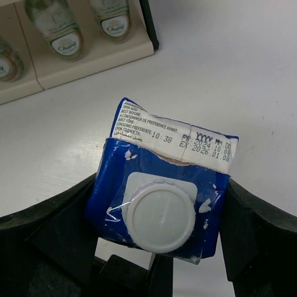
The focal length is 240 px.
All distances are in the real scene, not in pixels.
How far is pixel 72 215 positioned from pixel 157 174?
38 mm

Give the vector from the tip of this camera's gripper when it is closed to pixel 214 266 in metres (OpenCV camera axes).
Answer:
(0.110, 0.194, 0.276)

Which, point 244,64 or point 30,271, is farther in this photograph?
point 244,64

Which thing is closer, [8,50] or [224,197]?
[224,197]

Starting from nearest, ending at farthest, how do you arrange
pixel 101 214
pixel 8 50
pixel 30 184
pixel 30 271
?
pixel 30 271 < pixel 101 214 < pixel 8 50 < pixel 30 184

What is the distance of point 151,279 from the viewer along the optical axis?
0.18 m

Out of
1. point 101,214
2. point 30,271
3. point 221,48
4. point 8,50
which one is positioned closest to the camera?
point 30,271

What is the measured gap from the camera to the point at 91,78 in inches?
19.49

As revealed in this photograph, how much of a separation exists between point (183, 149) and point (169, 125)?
0.044 feet

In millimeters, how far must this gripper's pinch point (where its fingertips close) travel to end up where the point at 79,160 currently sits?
345

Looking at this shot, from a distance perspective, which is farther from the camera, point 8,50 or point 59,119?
point 59,119

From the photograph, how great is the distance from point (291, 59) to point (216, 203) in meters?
0.52

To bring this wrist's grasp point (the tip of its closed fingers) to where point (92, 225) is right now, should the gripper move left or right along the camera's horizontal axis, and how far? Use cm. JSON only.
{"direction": "left", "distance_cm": 3.2}

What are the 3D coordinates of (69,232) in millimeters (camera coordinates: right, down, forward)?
(-30, 32, 94)

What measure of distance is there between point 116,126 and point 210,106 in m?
0.40

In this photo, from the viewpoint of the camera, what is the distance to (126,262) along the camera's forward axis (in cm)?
23.3

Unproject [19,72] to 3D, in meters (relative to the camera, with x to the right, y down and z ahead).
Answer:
(-0.233, -0.138, 0.457)

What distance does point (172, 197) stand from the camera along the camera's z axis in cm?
9.6

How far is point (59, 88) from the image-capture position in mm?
493

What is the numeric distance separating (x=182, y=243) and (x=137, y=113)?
0.199 feet

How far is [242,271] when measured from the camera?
86 mm

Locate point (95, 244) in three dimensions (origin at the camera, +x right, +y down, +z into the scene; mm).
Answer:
(-27, 48, 125)

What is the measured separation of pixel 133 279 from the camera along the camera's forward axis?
20.7cm

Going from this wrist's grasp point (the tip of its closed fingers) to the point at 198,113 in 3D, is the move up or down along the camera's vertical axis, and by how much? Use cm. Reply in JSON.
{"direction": "up", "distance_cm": 8.7}

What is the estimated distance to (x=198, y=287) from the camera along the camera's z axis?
0.42 meters

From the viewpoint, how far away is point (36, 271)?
73 mm

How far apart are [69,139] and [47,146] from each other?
0.04 m
